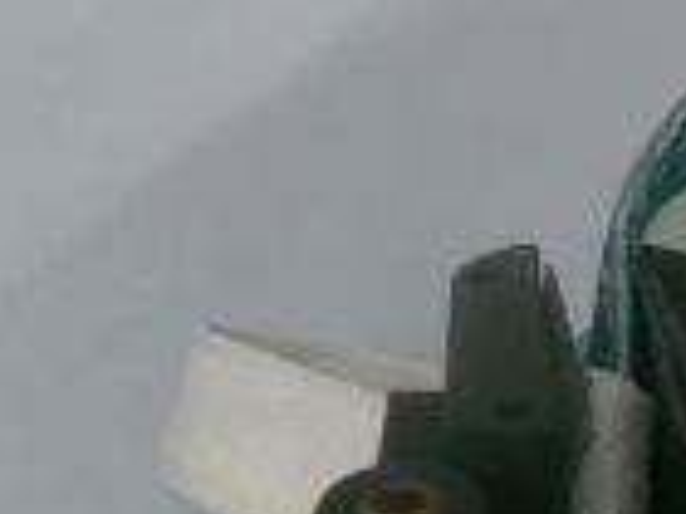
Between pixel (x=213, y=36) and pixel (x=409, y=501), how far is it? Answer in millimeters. Approx. 201 mm
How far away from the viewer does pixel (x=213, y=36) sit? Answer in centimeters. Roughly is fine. Approx. 26 cm
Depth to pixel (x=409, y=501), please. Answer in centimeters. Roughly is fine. Approx. 8 cm
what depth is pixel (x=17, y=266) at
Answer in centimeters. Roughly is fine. Approx. 24 cm
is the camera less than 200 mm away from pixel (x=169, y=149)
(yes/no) No
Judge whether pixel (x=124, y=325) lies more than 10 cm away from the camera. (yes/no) Yes
